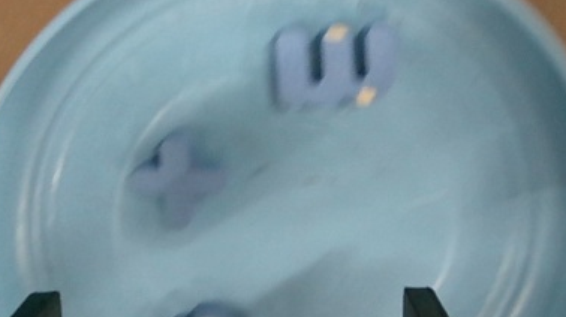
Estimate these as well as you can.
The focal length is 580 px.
Need to know how long the blue foam E-shaped letter near column 336, row 71 is before moving on. Answer: 1.5 inches
Estimate the blue foam E-shaped letter near column 336, row 71's real width, not how big it looks in the image. Answer: 1.0 inches
